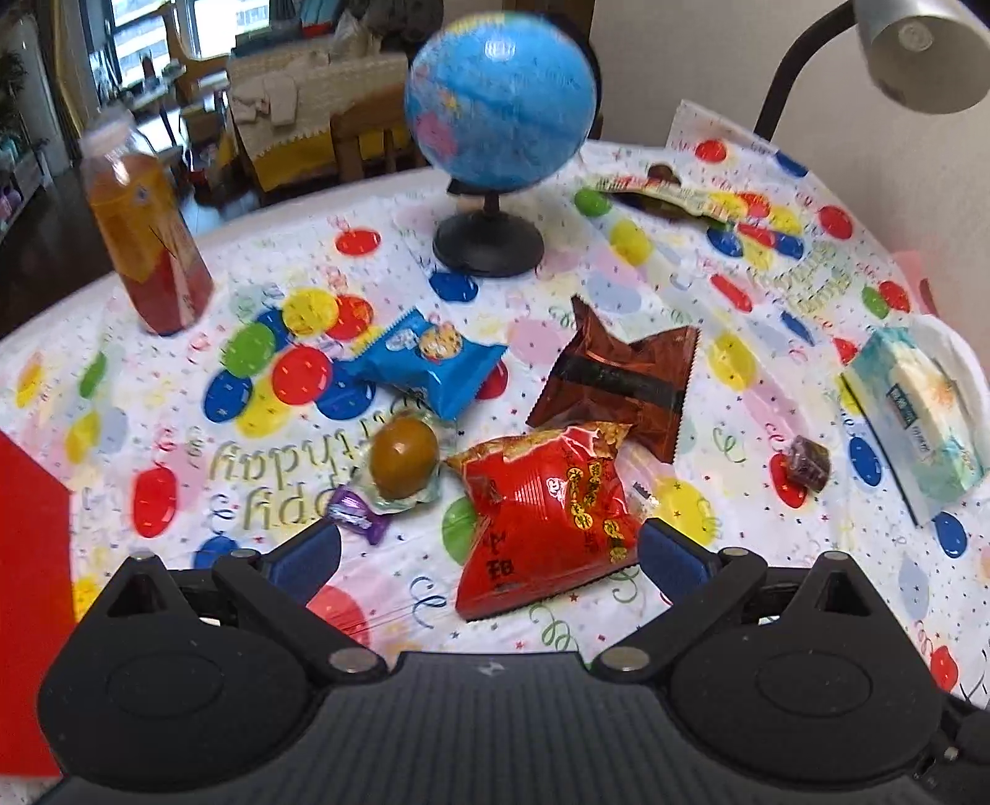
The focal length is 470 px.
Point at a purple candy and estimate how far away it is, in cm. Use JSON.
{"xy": [345, 507], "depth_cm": 24.2}
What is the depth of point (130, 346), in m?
0.310
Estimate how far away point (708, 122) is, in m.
0.448
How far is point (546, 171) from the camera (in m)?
0.292
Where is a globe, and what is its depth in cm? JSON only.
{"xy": [500, 90], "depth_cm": 22.9}
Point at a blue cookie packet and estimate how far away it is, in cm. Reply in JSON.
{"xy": [427, 359], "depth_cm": 27.0}
